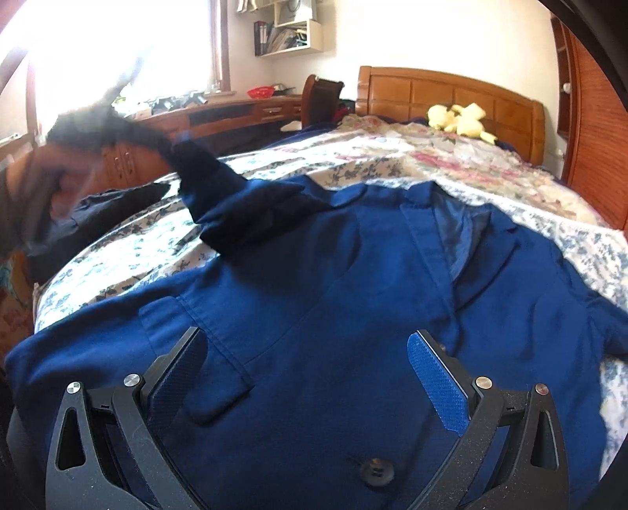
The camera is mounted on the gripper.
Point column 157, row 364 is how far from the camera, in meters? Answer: approximately 0.073 metres
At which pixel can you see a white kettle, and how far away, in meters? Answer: not in view
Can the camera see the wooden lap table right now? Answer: no
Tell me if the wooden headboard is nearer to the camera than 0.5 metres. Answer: no
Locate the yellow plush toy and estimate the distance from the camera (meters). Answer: column 459, row 118, 1.104 metres
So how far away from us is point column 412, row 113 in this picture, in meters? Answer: approximately 1.359 metres
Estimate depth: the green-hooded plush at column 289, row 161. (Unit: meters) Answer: green-hooded plush not found
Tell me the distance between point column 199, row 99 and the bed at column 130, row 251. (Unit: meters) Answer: approximately 1.303 metres
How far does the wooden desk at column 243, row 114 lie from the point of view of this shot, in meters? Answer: approximately 1.283 metres
